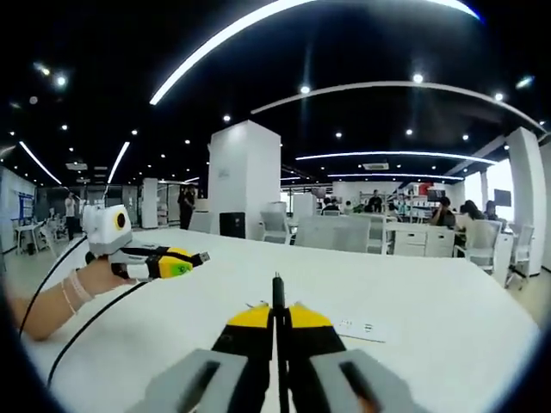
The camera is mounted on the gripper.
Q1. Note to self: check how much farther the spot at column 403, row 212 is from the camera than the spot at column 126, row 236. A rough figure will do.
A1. around 4.3 meters

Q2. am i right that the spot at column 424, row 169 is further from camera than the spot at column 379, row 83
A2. yes

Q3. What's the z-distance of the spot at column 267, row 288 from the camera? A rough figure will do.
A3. around 0.5 meters

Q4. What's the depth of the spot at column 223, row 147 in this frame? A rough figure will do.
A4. around 3.2 meters

